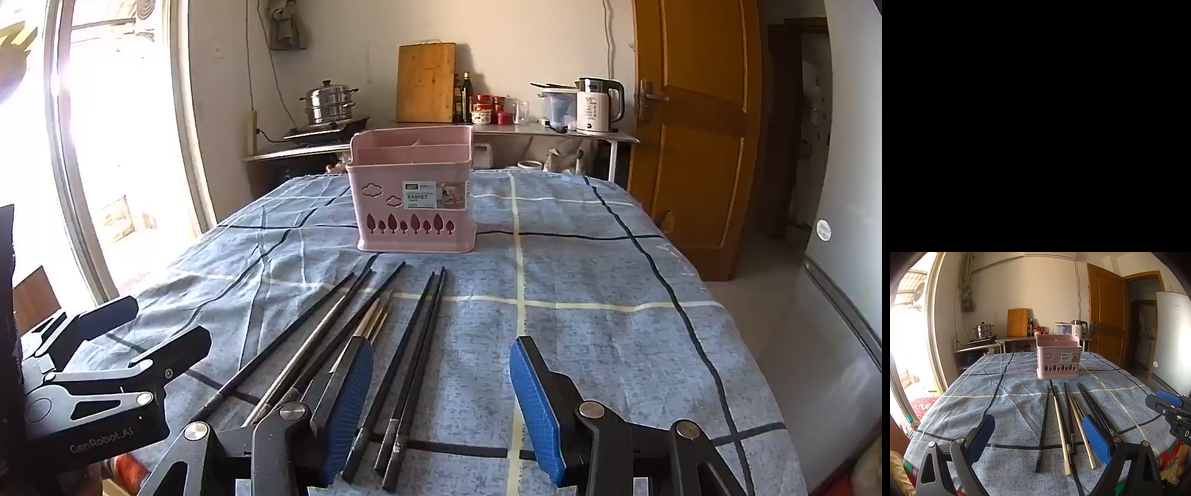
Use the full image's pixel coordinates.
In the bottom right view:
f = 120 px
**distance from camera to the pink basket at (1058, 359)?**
That's 364 mm.

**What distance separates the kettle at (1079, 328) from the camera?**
Around 1245 mm.

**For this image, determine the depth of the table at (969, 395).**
Roughly 303 mm.

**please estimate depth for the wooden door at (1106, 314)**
Approximately 1226 mm.

